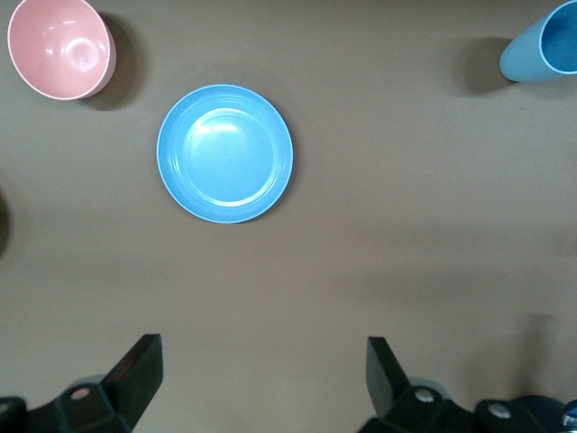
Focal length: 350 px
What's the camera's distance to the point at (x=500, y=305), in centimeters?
Around 55.9 cm
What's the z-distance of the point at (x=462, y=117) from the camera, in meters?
Around 0.508 m
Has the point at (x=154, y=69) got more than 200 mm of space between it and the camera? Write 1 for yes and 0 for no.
1
